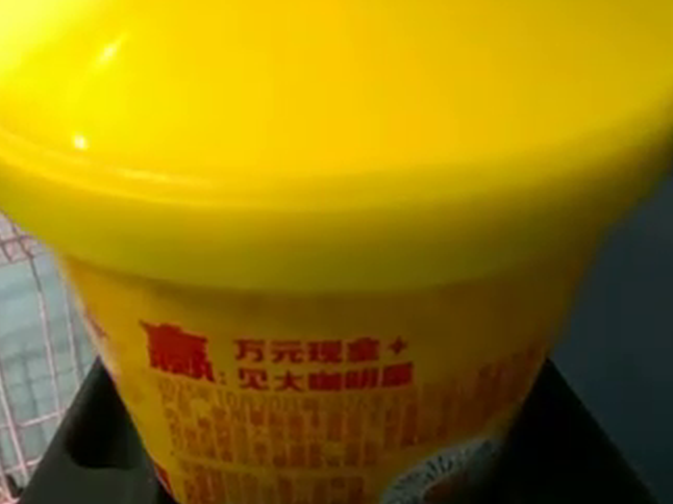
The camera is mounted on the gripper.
the spot at column 636, row 417 distance to camera: 0.277 metres
the spot at column 659, row 280 distance to camera: 0.331 metres
the spot at column 65, row 313 distance to camera: 1.392 metres
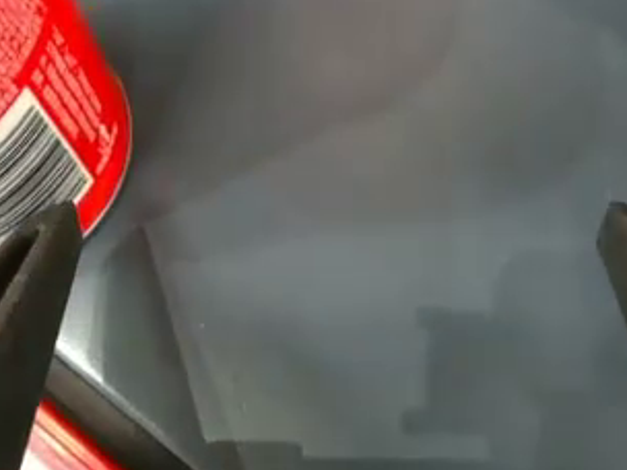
the spot at column 157, row 13 distance to camera: 0.160 metres
the spot at column 331, row 429 distance to camera: 0.125 metres
the spot at column 13, row 104 distance to camera: 0.101 metres
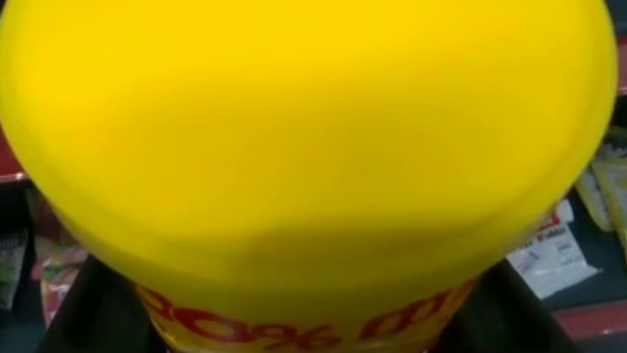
the spot at column 622, row 236 distance to camera: 0.815 metres
the spot at column 57, row 246 distance to camera: 0.746 metres
the spot at column 48, row 250 distance to camera: 0.746 metres
